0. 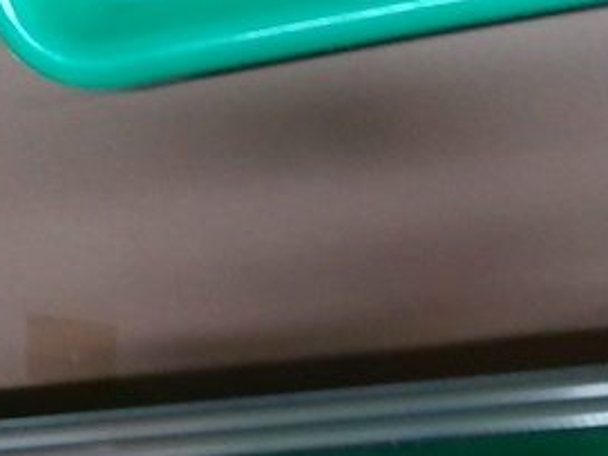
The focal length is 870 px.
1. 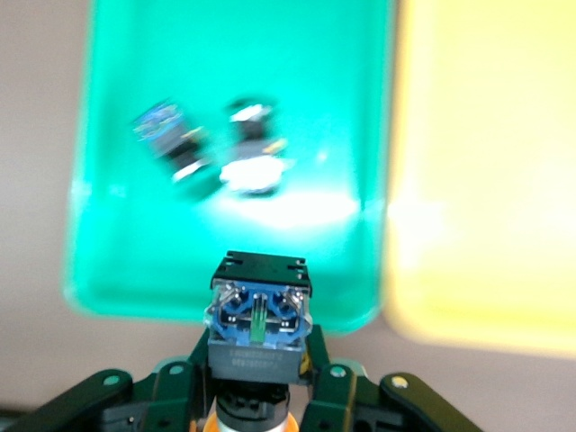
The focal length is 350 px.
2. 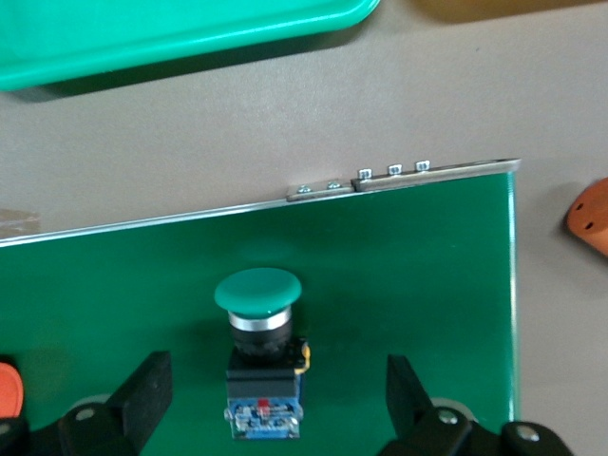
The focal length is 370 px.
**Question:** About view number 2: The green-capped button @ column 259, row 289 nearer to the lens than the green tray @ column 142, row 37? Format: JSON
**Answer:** {"estimate": true}

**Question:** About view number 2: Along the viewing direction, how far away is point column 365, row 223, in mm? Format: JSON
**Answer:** {"estimate_mm": 179}

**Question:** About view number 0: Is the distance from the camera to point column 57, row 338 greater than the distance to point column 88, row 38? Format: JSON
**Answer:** {"estimate": true}

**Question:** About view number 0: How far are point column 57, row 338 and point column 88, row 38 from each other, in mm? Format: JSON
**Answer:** {"estimate_mm": 98}

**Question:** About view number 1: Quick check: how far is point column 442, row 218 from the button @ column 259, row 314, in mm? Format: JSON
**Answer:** {"estimate_mm": 220}

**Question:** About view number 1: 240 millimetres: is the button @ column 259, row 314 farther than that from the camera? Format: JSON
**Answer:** {"estimate": false}

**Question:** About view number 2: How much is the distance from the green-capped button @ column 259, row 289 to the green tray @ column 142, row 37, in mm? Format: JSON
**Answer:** {"estimate_mm": 172}

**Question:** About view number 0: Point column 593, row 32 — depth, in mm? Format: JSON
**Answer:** {"estimate_mm": 230}

